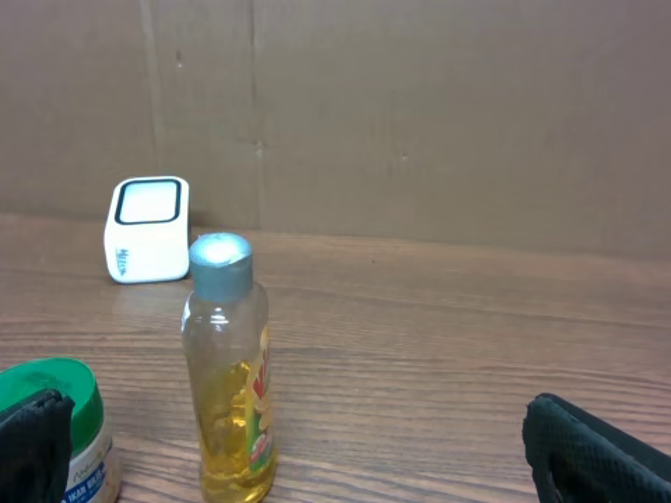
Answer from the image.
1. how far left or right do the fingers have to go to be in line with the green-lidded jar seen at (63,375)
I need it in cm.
left by 13.9
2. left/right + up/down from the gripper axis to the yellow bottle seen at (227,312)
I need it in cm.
left by 4.1, then down by 5.1
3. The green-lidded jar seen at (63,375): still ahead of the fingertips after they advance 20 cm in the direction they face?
no
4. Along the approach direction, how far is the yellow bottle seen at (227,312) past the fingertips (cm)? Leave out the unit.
12.0
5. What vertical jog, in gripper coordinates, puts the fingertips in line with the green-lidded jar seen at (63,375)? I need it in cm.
down by 9.8
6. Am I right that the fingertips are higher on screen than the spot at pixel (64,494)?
yes
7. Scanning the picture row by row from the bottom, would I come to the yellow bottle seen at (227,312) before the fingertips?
no
